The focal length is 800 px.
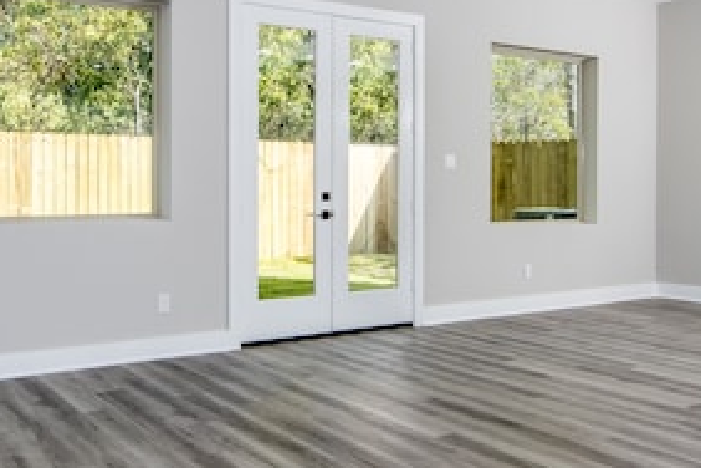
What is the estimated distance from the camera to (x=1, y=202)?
4443 mm

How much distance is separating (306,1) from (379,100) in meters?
0.95

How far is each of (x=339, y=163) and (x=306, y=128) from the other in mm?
364

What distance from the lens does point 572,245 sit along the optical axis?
7557 millimetres

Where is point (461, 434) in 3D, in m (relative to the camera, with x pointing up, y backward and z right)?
(-0.88, -3.69, 0.47)

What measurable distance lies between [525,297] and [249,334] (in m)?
2.76

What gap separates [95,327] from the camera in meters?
4.72

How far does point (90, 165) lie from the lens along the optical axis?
4.83 metres

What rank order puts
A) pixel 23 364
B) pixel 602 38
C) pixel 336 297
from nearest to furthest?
pixel 23 364 → pixel 336 297 → pixel 602 38

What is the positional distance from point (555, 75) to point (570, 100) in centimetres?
31

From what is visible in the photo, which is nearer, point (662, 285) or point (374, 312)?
point (374, 312)

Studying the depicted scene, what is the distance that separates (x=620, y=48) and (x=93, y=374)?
5787 millimetres

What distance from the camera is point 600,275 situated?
7.78 m

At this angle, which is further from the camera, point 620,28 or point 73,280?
point 620,28

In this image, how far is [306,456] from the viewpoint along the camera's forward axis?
3.32 metres

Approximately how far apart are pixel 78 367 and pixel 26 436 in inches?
48.4

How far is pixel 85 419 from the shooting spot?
3.69 meters

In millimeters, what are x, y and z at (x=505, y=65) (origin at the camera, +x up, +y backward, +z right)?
(1470, -7117, 1319)

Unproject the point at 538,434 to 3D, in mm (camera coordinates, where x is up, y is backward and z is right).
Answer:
(-881, -3734, 812)

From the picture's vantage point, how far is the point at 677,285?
816 cm

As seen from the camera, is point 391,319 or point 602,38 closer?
point 391,319

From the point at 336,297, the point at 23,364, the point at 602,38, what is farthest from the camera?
the point at 602,38

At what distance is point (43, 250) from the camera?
176 inches
